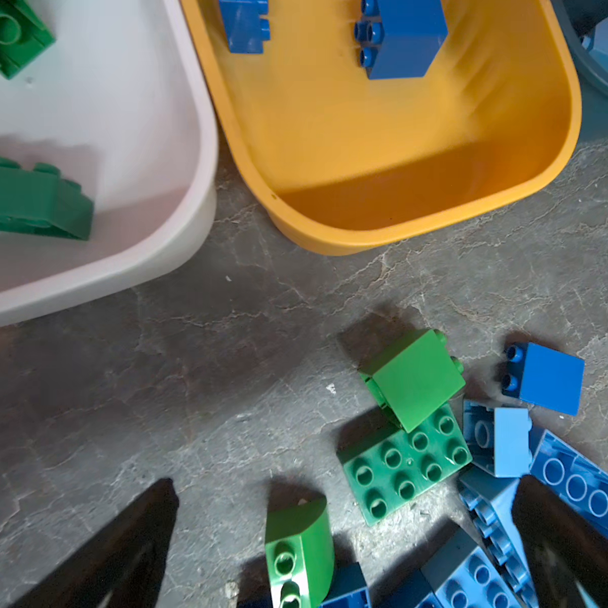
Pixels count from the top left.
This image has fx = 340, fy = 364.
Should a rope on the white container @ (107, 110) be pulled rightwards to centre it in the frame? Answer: yes
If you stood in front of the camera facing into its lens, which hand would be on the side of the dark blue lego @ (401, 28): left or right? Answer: left
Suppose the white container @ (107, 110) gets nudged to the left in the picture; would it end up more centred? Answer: no
